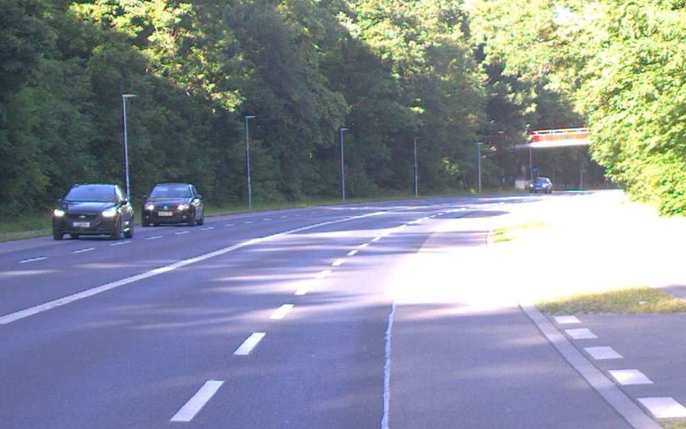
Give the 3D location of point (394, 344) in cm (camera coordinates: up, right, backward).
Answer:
(-121, 49, -2238)

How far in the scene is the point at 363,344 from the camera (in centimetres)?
2246

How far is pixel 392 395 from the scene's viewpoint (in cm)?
1694

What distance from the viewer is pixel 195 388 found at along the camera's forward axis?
1746cm

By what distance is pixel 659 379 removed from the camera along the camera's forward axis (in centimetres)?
1874

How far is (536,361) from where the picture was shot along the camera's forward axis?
20.6 meters

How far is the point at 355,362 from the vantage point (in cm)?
2002

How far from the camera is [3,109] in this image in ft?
246

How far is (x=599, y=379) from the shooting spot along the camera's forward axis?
62.0ft

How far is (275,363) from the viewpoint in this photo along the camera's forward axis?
19.9 metres

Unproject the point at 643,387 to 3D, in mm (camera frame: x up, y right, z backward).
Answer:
(-1310, 2289, -18200)
